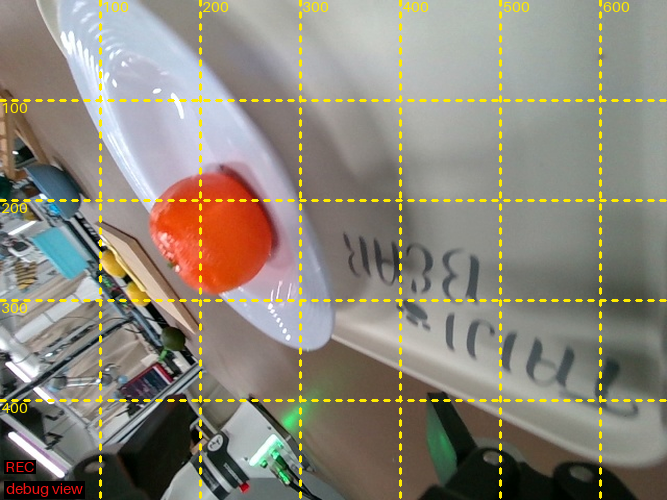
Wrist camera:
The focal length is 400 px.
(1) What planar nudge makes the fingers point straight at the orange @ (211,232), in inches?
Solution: 2.3 to the left; 2.5 up
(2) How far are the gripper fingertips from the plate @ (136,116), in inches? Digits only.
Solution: 8.2
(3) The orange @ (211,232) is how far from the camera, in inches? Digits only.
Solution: 8.9
